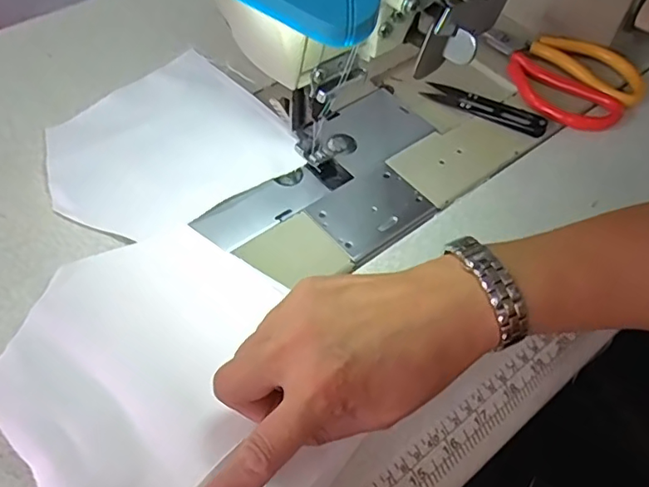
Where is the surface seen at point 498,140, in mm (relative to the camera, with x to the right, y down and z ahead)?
(135, -81, 428)

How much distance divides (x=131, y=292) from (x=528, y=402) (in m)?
0.245

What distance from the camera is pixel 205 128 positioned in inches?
16.26

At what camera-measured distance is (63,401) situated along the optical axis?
0.934ft

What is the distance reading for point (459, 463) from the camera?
30.6 cm

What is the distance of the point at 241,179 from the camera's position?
38.8 centimetres

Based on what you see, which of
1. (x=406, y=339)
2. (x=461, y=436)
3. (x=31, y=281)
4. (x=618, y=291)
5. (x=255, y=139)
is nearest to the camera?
(x=406, y=339)

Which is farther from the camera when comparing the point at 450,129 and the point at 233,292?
the point at 450,129

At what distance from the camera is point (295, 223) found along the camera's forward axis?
36.6cm

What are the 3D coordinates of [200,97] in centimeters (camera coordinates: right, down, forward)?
(-9.7, -11.4, 43.0)

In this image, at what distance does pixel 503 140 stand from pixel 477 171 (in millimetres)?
41

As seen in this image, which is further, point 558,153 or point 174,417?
point 558,153

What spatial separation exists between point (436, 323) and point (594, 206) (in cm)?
20.9

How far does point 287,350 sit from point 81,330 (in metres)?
0.133

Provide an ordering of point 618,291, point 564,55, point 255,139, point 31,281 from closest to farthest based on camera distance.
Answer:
point 618,291, point 31,281, point 255,139, point 564,55

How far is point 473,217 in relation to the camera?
15.31 inches

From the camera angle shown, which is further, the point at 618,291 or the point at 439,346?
the point at 618,291

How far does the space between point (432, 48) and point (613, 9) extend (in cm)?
23.5

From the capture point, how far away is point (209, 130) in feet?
1.350

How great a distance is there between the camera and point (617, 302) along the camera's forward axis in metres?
0.282

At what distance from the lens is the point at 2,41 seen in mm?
469

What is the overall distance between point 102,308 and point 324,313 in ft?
0.466

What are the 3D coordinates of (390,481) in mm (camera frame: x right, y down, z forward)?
(35, 124, 286)
